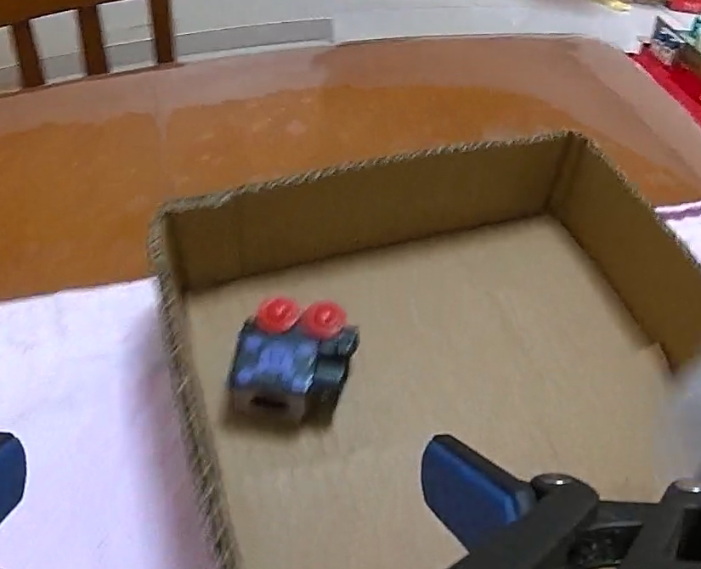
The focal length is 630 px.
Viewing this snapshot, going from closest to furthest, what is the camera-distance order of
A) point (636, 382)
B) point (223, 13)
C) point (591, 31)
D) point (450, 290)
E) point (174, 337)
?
point (174, 337) → point (636, 382) → point (450, 290) → point (223, 13) → point (591, 31)

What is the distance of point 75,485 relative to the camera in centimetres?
25.8

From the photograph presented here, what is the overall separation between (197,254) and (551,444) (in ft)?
0.650

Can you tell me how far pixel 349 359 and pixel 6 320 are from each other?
19.1cm

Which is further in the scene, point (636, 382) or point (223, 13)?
point (223, 13)

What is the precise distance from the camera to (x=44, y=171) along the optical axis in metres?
0.403

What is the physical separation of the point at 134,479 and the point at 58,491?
3.6cm

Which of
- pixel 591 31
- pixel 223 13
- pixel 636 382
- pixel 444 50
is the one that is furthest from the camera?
pixel 591 31

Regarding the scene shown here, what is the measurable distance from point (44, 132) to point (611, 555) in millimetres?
469

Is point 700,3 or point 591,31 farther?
point 700,3

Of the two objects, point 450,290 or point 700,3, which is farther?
point 700,3

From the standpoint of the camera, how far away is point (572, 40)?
0.615 meters

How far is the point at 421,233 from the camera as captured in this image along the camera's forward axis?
1.200 ft

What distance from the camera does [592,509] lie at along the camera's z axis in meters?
0.090

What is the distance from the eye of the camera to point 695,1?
2.813m

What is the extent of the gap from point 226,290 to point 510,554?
27.0cm

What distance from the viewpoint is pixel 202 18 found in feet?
6.334

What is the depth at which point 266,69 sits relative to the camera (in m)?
0.512

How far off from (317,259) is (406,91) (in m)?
0.223

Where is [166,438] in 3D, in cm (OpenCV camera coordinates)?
(-8.4, 7.3, 28.1)

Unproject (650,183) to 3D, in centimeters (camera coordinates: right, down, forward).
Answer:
(24.1, -7.9, 45.9)

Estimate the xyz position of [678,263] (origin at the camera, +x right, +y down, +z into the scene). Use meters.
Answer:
(0.172, -0.011, 0.297)

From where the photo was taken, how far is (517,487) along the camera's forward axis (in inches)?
4.20
